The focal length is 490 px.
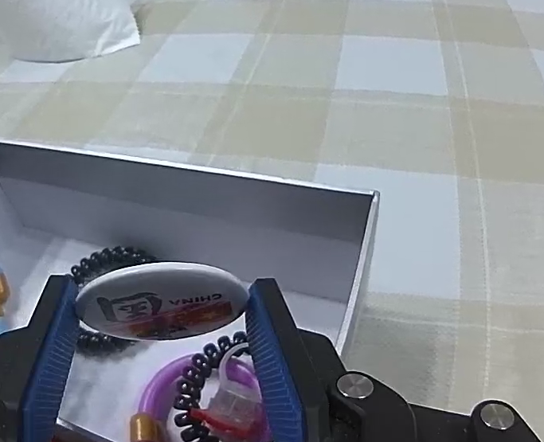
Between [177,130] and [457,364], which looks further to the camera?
[177,130]

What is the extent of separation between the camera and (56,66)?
14.41 inches

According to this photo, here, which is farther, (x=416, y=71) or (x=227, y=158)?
(x=416, y=71)

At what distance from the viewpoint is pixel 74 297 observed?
10.8 centimetres

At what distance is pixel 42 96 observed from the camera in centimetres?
33.4

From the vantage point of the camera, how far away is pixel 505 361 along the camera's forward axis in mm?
173

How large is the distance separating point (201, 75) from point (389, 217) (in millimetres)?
176

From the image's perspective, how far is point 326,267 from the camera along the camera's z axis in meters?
0.182

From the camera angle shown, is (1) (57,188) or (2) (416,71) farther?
(2) (416,71)

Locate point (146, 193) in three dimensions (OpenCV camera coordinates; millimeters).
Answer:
(-48, -10, 183)

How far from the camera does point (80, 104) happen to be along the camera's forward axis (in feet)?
1.051

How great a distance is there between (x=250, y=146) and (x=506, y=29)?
24.1cm

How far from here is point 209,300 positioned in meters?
0.116

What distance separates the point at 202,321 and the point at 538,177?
20.3cm

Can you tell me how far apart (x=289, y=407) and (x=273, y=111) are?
232mm

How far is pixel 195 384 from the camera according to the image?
0.521 ft

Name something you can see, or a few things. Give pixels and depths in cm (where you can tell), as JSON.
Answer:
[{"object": "black bead bracelet", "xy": [103, 260]}, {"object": "round white badge", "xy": [158, 301], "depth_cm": 11.3}, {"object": "purple ring", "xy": [158, 395]}, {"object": "black coil hair tie", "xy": [214, 415]}, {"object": "open white box", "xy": [358, 248]}]

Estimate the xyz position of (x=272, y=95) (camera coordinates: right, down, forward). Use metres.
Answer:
(0.001, -0.079, 0.305)
